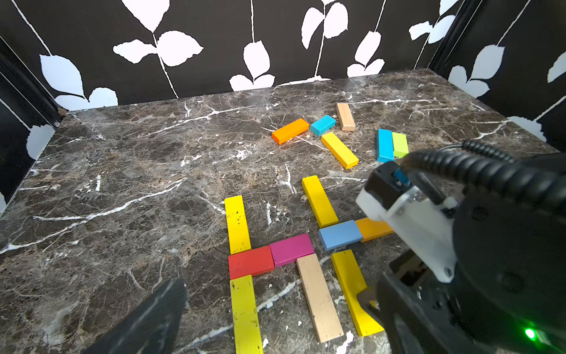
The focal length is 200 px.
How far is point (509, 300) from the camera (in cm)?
7.3
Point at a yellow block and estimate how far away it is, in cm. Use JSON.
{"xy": [350, 278], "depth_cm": 26.3}
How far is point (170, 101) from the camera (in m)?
0.534
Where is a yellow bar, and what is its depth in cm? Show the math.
Position in the image: (238, 235)
Edge pixels: (232, 197), (241, 251)
Size in pixels = sqrt((241 - 232)^2 + (251 - 197)^2) = 55 px
Real size ≈ 8.6 cm
Depth = focal length * real size / size in pixels = 200 * 8.6 / 55 = 31.3 cm
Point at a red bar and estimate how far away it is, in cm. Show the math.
Position in the image: (252, 262)
Edge pixels: (229, 267), (272, 258)
Size in pixels = sqrt((272 - 229)^2 + (267 - 258)^2) = 44 px
Real size ≈ 5.9 cm
Depth = focal length * real size / size in pixels = 200 * 5.9 / 44 = 26.8 cm
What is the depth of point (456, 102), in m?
0.572
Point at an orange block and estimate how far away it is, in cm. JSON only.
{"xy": [284, 134], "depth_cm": 44.2}
